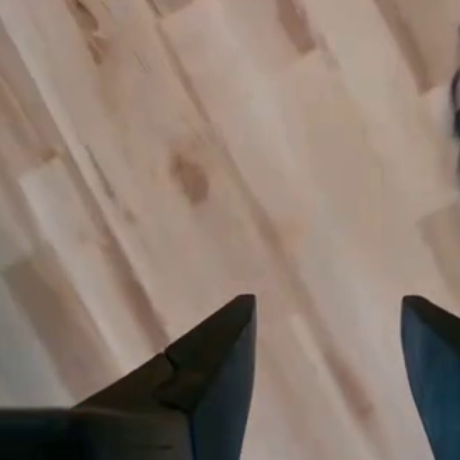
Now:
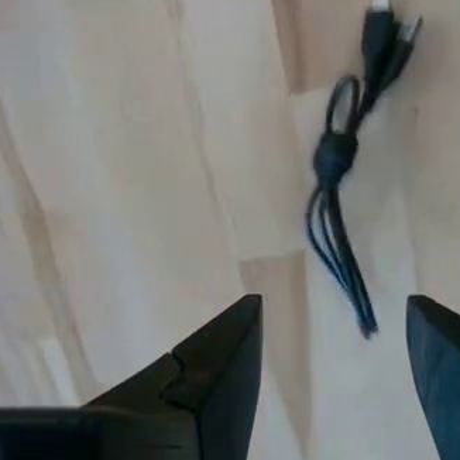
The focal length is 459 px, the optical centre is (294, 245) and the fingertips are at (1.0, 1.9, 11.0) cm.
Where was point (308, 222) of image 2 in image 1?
[459, 177]
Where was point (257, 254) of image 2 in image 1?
[426, 212]
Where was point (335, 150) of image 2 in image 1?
out of view
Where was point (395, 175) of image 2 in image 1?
out of view
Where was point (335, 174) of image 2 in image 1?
out of view
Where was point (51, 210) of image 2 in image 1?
[277, 220]
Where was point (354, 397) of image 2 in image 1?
out of view
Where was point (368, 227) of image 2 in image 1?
out of view
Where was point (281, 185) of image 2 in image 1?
[429, 162]
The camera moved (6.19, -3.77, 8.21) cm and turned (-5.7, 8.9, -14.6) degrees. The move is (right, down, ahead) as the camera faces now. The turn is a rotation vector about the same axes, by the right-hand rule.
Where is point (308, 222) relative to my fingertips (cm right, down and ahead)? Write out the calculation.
Same point in image 1: (459, 177)
Lens distortion: small
Without the rotation = (459, 177) rotated by (5.7, -8.9, 14.6) degrees = (402, 168)
Parallax in x = 402 − 308 = 94 px
Pixels from centre = 402 − 294 = 108 px
Depth = (focal length × move right − pixels from centre × move ahead) ÷ parallax = (459 × 6.19 − 108 × 8.21) ÷ 94 = (2841.21 − 886.68) ÷ 94 = 1954.53 ÷ 94 = 20.8 cm
Right of the camera = (x − centre x) × depth ÷ focal length = (308 − 294) × 20.8 ÷ 459 = 0.6 cm
Down from the camera = (y − centre y) × depth ÷ focal length = (222 − 245) × 20.8 ÷ 459 = -1.0 cm
Offset = (right, down, depth) − fingertips = (0.6, -1.0, 20.8) − (1.0, 1.9, 11.0) = (-0.4, -2.9, 9.8) cm
Between the fingers? no
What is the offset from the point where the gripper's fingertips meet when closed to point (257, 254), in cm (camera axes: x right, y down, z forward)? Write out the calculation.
Same point in image 1: (426, 212)
Lens distortion: small
Without the rotation = (426, 212) rotated by (5.7, -8.9, 14.6) degrees = (363, 193)
Parallax in x = 363 − 257 = 106 px
Pixels from centre = 363 − 294 = 69 px
Depth = (focal length × move right − pixels from centre × move ahead) ÷ parallax = (459 × 6.19 − 69 × 8.21) ÷ 106 = (2841.21 − 566.49) ÷ 106 = 2274.72 ÷ 106 = 21.5 cm
Right of the camera = (x − centre x) × depth ÷ focal length = (257 − 294) × 21.5 ÷ 459 = -1.7 cm
Down from the camera = (y − centre y) × depth ÷ focal length = (254 − 245) × 21.5 ÷ 459 = 0.4 cm
Offset = (right, down, depth) − fingertips = (-1.7, 0.4, 21.5) − (1.0, 1.9, 11.0) = (-2.7, -1.5, 10.5) cm
Between the fingers? no
